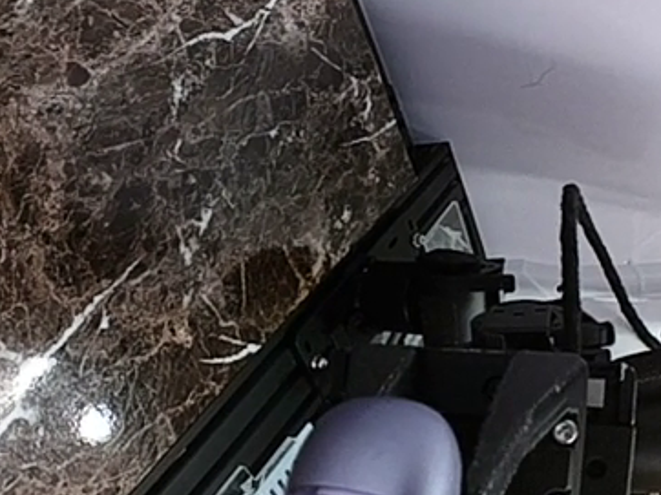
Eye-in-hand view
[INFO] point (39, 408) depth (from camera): 33.6 cm
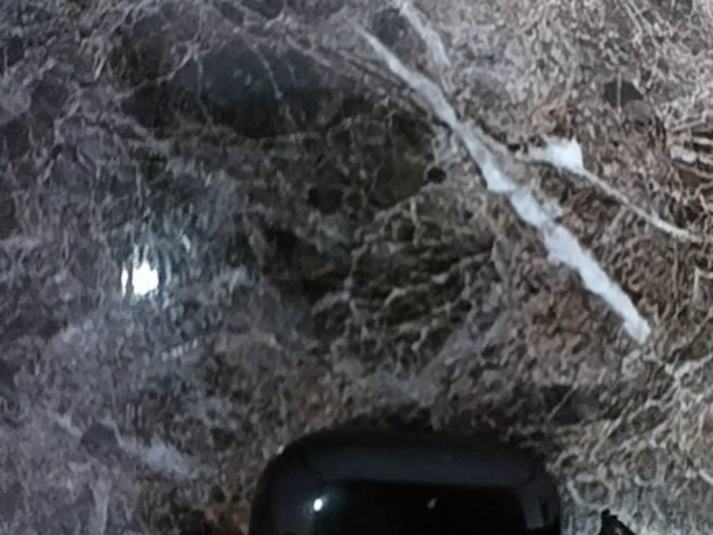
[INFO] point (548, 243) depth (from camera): 10.6 cm
